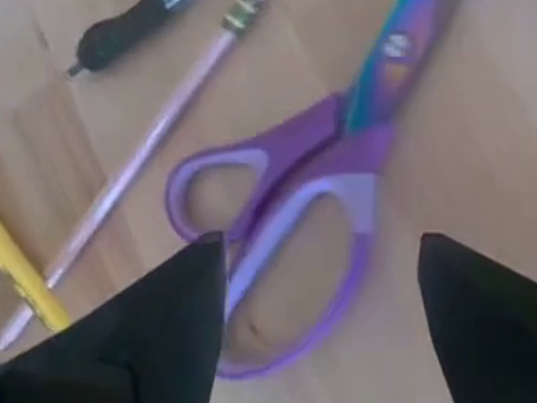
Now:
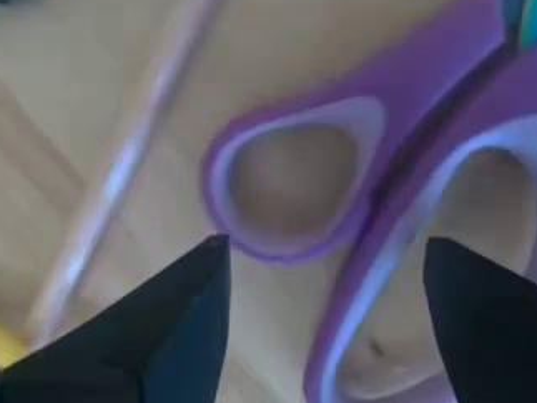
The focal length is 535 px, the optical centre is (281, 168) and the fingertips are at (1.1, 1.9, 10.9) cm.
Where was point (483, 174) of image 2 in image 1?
[323, 209]
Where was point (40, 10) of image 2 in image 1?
[114, 80]
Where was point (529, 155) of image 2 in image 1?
[344, 200]
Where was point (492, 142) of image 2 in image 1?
[325, 188]
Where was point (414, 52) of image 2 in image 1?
[288, 128]
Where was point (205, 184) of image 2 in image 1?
[167, 191]
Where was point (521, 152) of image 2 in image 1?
[340, 197]
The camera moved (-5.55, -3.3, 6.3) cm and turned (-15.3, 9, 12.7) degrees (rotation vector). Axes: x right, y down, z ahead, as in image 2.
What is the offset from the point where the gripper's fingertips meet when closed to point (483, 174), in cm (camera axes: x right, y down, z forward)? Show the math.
In image 1: (323, 209)
Lens distortion: small
Corrected for the turn = (323, 209) rotated by (15.3, -9, -12.7) degrees = (231, 65)
Disparity in x = 231 - 483 = -252 px
Pixels from centre = 231 - 281 = -50 px
Depth = (focal length × move right - pixels from centre × move ahead) / disparity = (535 × (-5.55) - (-50) × 6.3) / (-252) = (-2969.25 - (-315)) / (-252) = -2654.25 / (-252) = 10.5 cm
Right of the camera = (x - centre x) × depth / focal length = (483 - 281) × 10.5 / 535 = 4.0 cm
Down from the camera = (y - centre y) × depth / focal length = (174 - 168) × 10.5 / 535 = 0.1 cm
From the fingertips = (right, down, depth) - fingertips = (4.0, 0.1, 10.5) - (1.1, 1.9, 10.9) = (2.9, -1.8, -0.4) cm
Between the fingers? maybe
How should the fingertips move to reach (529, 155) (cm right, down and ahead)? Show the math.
In image 1: (344, 200)
Lens distortion: small
Corrected for the turn = (344, 200) rotated by (15.3, -9, -12.7) degrees = (250, 51)
Disparity in x = 250 - 529 = -279 px
Pixels from centre = 250 - 281 = -31 px
Depth = (focal length × move right - pixels from centre × move ahead) / disparity = (535 × (-5.55) - (-31) × 6.3) / (-279) = (-2969.25 - (-195.3)) / (-279) = -2773.95 / (-279) = 9.9 cm
Right of the camera = (x - centre x) × depth / focal length = (529 - 281) × 9.9 / 535 = 4.6 cm
Down from the camera = (y - centre y) × depth / focal length = (155 - 168) × 9.9 / 535 = -0.2 cm
From the fingertips = (right, down, depth) - fingertips = (4.6, -0.2, 9.9) - (1.1, 1.9, 10.9) = (3.5, -2.1, -1.0) cm
Between the fingers? no
